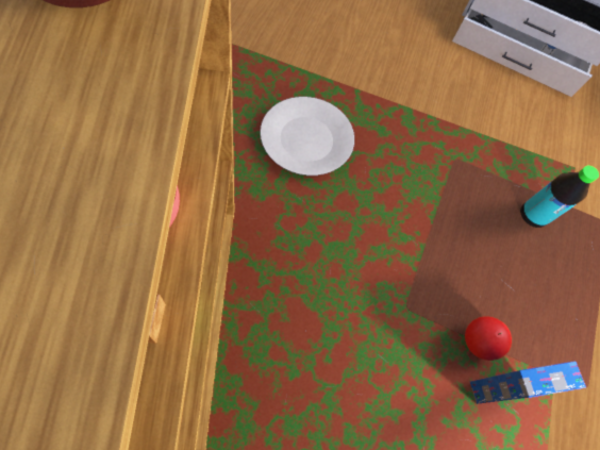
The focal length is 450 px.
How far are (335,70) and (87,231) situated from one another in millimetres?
1860

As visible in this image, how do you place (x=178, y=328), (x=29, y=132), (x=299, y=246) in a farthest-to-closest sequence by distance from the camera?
(x=299, y=246), (x=178, y=328), (x=29, y=132)

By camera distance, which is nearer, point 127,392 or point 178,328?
point 127,392

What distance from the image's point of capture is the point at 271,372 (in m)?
0.787

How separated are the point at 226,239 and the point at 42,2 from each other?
1.956 feet

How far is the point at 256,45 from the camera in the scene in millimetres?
1955

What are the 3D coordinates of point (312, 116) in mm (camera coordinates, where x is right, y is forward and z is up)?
(27, 1031, 249)

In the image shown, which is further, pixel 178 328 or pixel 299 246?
pixel 299 246

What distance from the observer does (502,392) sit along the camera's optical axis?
28.63 inches

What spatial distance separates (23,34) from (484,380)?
0.799m

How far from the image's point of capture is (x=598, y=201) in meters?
1.824

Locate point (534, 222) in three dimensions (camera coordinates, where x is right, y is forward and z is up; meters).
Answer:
(0.502, 0.971, 0.005)

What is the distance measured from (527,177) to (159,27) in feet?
3.162

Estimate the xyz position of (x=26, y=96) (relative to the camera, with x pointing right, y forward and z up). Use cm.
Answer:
(-16.2, 26.3, 7.6)

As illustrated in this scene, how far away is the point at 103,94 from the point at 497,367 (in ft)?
2.716

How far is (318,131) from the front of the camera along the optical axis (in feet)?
3.339

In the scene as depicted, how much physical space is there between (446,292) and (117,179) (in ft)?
2.531

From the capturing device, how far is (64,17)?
29.3cm

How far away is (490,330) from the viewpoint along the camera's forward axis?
0.796m

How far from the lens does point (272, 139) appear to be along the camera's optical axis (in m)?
0.984

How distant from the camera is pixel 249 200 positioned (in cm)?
92.6

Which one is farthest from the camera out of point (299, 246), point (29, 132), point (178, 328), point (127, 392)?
point (299, 246)
